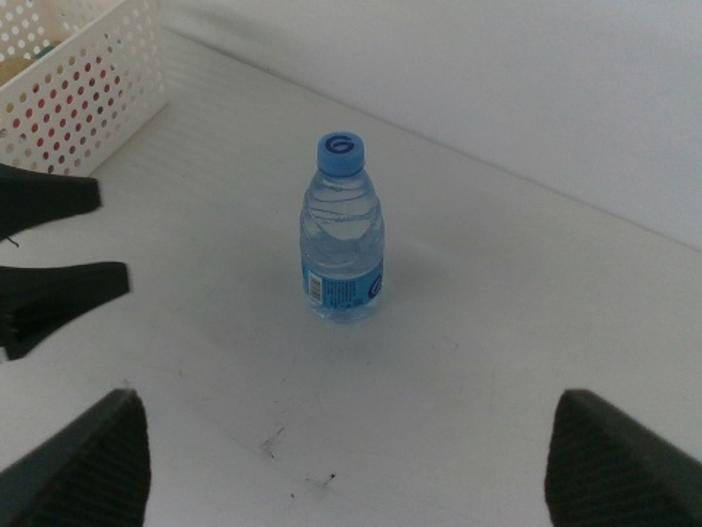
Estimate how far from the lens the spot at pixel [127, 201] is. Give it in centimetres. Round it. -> about 65 centimetres
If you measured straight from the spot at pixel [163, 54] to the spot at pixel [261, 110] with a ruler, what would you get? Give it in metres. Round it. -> about 0.12 metres
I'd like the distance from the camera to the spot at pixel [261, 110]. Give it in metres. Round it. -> about 0.75 metres
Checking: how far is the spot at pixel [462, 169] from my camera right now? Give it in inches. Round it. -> about 27 inches
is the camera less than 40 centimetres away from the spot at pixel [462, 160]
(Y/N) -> N
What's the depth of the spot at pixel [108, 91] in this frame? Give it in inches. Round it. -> about 25 inches
